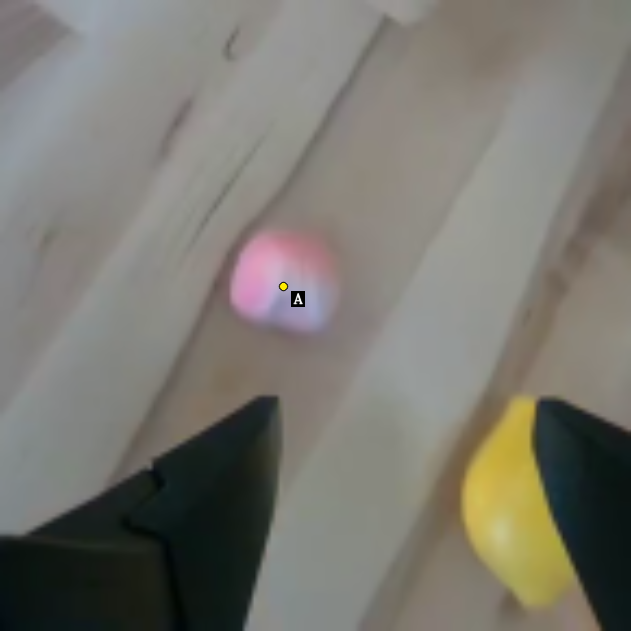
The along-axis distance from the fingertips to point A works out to 0.059 m.
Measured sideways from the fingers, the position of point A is 0.031 m left.
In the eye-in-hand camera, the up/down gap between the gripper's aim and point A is 0.010 m up.
